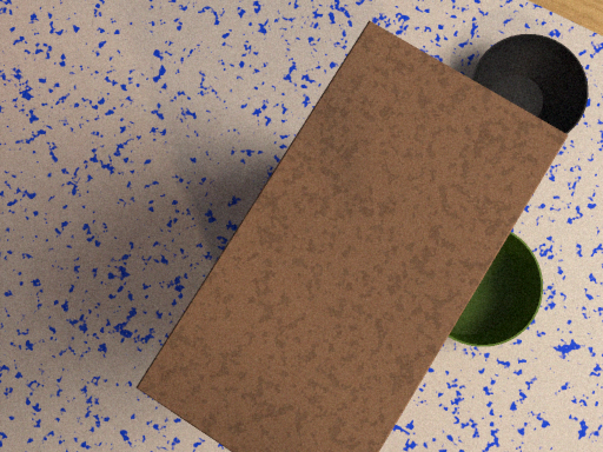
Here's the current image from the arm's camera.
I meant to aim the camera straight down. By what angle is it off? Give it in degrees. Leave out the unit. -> 5
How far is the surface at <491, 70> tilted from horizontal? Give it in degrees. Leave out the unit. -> 47
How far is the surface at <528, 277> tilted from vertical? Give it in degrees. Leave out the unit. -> 3
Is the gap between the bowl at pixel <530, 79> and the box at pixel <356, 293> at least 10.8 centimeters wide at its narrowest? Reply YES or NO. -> NO
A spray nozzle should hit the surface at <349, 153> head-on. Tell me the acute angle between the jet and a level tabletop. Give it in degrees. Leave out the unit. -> 90
